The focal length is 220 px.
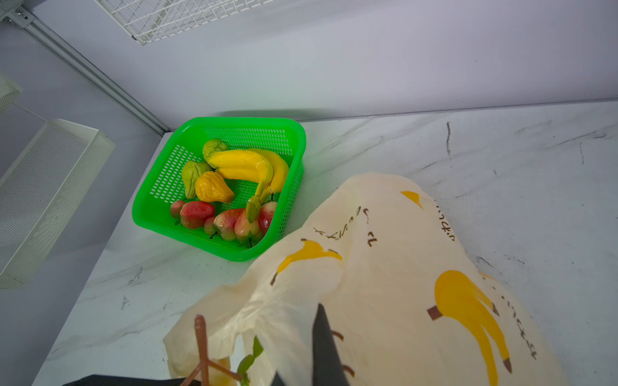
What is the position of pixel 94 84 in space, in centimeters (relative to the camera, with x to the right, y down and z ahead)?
(-59.0, -28.0, 60.0)

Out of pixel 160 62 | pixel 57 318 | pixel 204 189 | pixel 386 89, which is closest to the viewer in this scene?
pixel 386 89

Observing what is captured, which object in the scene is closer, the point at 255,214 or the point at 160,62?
the point at 255,214

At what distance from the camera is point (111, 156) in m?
0.651

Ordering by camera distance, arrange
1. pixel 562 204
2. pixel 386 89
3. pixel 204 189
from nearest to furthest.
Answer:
pixel 562 204 < pixel 386 89 < pixel 204 189

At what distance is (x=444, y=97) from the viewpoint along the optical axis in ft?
1.423

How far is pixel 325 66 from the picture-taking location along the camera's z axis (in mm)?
432

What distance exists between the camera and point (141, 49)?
501 millimetres

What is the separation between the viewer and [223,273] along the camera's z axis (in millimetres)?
457

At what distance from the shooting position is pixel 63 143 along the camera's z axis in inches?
20.95

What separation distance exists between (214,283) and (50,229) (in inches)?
13.83

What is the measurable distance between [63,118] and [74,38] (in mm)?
182

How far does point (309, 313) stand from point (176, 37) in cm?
57.5

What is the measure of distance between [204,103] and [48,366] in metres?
0.683

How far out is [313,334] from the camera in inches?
2.90

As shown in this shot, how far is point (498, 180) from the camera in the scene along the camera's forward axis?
0.360 metres

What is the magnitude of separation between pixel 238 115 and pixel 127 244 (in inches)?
17.37

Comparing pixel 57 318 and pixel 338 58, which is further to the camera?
pixel 57 318

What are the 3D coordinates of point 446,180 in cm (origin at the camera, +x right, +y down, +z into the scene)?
(23.6, -2.1, 38.7)

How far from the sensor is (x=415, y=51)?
37.2cm

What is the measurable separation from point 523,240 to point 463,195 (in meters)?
0.092

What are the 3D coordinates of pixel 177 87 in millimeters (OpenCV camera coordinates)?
(-349, -262, 584)

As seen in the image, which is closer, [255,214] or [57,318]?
[255,214]
